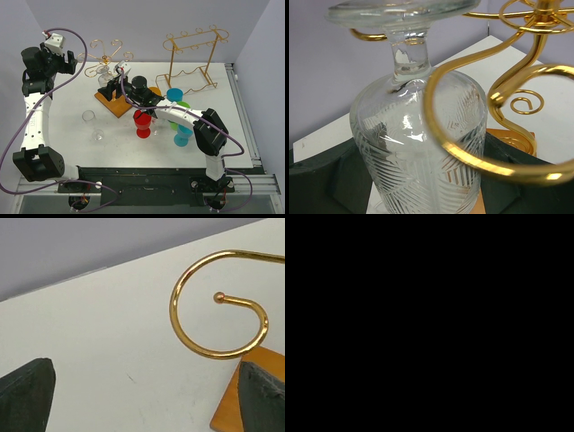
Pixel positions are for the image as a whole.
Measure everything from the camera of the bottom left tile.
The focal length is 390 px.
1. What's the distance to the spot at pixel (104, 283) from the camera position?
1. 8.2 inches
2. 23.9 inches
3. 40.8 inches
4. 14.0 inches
2
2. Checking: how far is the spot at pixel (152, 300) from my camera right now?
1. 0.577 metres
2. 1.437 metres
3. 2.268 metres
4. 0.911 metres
1
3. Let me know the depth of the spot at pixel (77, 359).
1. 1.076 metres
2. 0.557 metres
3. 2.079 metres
2
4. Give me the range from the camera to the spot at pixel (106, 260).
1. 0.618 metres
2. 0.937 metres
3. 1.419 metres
1
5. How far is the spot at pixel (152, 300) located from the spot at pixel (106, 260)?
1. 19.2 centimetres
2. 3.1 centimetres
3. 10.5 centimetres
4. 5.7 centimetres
3
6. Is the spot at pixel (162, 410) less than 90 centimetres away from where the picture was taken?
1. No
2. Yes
2
